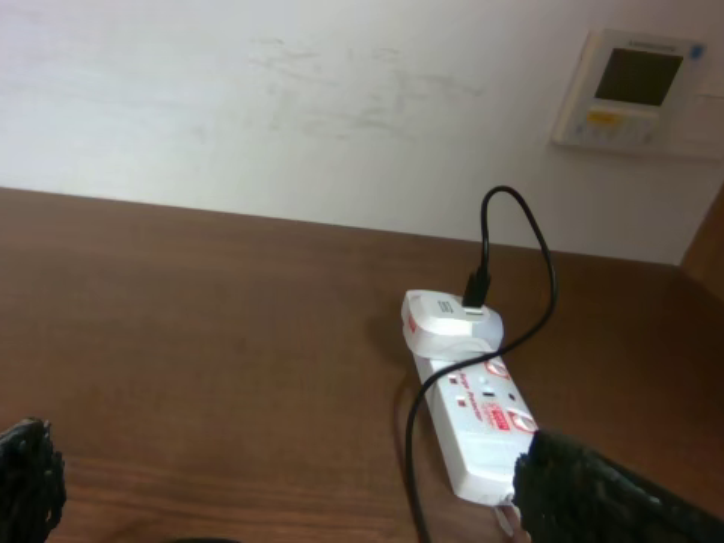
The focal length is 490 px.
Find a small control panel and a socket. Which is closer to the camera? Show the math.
Small control panel: pixel (637, 91), depth ≈ 55.9 cm
Socket: pixel (477, 415), depth ≈ 32.0 cm
Compare the depths: 32.0 < 55.9
Answer: socket
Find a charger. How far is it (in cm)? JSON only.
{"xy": [453, 322], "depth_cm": 36.1}
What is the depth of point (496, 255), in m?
0.62
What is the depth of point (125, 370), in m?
0.35
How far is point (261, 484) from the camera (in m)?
0.28
